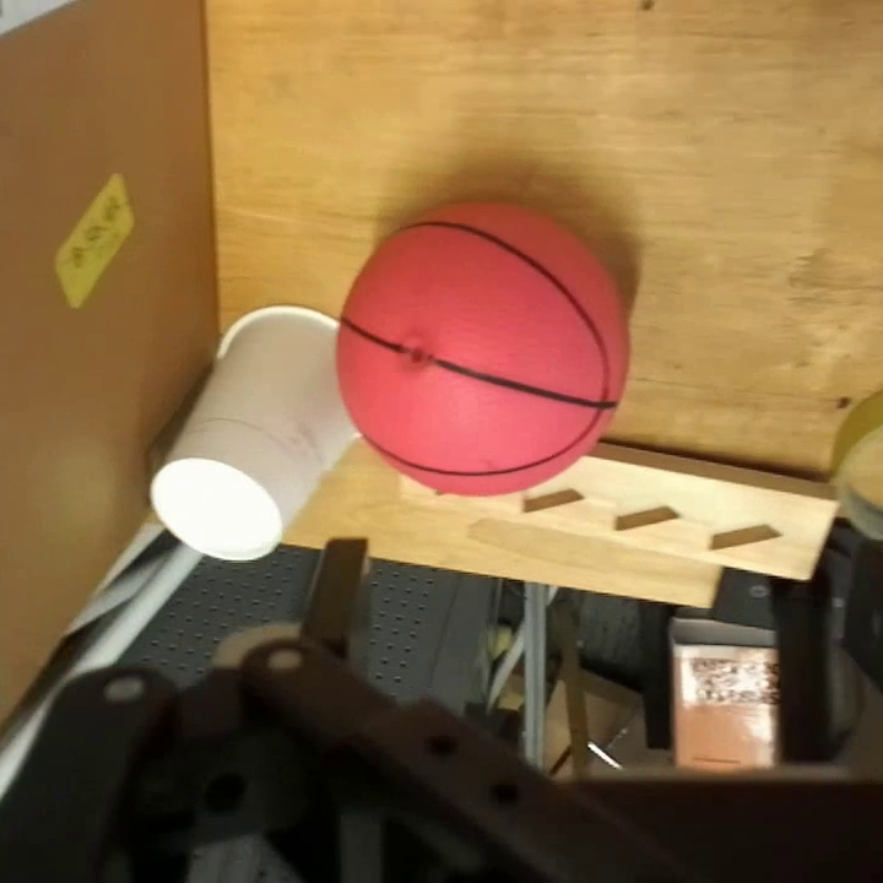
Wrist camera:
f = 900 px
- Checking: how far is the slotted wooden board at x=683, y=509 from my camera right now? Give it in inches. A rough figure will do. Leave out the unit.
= 18
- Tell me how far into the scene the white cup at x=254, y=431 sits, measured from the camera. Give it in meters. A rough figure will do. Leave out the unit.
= 0.40
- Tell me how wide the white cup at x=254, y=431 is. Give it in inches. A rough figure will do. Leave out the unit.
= 3
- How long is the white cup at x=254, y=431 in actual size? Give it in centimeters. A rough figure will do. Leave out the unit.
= 13
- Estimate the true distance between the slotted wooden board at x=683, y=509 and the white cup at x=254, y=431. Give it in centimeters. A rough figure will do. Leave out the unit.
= 21
